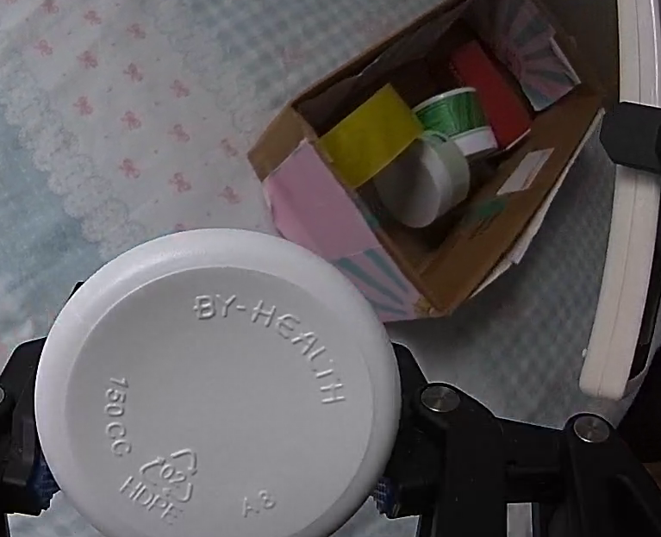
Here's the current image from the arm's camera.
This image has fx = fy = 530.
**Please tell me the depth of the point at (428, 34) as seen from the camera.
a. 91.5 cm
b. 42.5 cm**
b.

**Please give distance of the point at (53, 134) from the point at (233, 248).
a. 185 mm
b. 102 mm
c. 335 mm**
c.

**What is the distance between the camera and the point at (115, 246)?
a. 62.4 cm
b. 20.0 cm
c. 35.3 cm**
c.

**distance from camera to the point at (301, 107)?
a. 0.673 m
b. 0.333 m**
b.

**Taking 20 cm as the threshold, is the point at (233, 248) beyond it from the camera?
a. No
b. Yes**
a.

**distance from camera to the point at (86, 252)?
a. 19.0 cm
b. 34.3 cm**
b.

